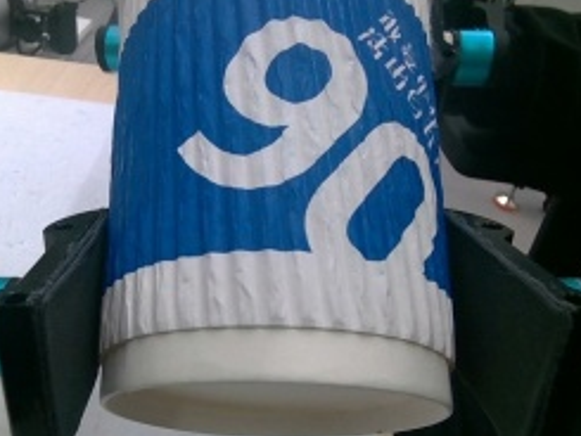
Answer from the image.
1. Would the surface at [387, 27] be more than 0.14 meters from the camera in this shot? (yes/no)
no
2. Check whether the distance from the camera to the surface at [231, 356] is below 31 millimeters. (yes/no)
no
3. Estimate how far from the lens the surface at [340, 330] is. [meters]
0.074 meters
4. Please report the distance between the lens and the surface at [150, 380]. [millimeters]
73 millimeters
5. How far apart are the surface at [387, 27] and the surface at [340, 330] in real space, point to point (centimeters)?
5.5 centimeters
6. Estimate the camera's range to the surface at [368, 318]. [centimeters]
7.6 centimeters
